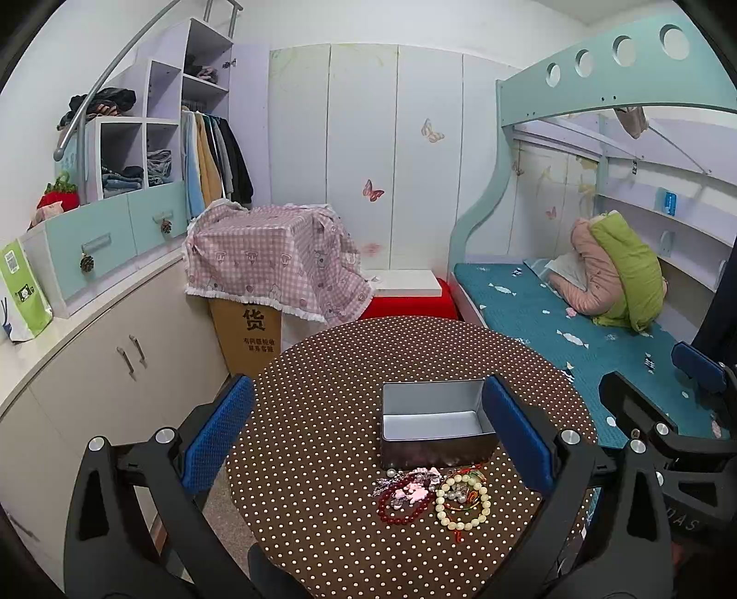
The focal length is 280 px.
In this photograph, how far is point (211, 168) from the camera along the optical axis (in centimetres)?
107.3

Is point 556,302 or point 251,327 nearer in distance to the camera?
point 251,327

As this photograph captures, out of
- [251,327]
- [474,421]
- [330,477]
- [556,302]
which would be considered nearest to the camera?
[330,477]

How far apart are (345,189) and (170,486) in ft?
5.520

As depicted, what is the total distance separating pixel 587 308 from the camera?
3.552 ft

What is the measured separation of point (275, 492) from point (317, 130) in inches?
65.82

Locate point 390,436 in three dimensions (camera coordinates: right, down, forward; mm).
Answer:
(30, 186, 345)

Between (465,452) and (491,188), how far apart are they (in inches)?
64.26

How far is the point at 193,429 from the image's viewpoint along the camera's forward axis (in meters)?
0.068

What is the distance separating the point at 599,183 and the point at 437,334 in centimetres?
193.4

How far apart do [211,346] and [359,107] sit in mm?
1490

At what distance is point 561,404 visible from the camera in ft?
1.186

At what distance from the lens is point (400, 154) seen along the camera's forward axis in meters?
1.483

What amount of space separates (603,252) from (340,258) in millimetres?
1374

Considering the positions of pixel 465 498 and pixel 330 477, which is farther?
pixel 330 477

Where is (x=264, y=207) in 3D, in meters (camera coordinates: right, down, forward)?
(-0.590, -0.504, 1.472)

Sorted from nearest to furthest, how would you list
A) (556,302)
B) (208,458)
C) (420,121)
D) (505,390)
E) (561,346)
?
(208,458) < (505,390) < (561,346) < (556,302) < (420,121)

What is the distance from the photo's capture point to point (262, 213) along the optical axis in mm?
1252

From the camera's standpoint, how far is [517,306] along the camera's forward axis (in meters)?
1.243

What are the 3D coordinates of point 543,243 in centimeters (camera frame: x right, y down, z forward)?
(120.6, -36.6, 166.1)

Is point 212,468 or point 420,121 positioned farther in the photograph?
point 420,121

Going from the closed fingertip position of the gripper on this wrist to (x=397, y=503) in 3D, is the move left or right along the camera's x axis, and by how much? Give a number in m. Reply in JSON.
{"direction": "right", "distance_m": 0.033}

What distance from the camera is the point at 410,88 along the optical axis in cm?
129.9

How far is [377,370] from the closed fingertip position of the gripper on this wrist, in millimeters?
356

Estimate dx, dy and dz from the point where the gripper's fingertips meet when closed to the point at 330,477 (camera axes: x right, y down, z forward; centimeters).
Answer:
(-4.5, 18.2, 15.6)

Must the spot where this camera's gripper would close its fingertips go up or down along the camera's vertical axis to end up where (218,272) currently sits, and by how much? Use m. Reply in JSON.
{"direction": "up", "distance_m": 0.131}

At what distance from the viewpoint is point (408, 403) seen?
0.367 metres
